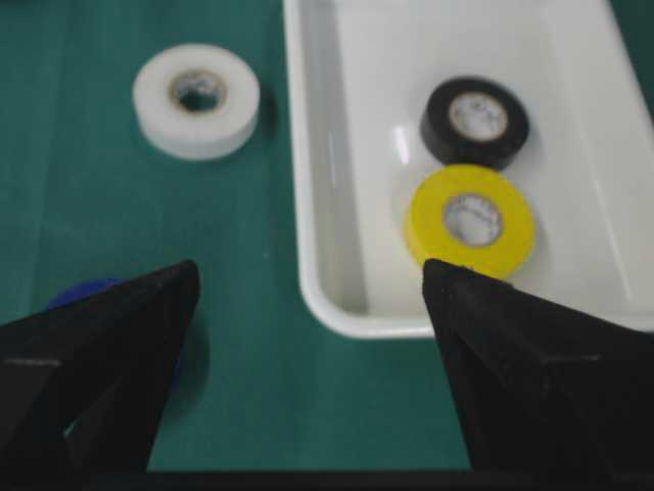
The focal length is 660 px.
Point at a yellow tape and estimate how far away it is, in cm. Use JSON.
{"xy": [444, 193], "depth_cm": 39.2}
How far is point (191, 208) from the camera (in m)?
0.391
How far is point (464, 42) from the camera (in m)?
0.479
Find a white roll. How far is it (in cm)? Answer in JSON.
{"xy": [196, 91], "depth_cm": 42.9}
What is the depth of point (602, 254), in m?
0.410
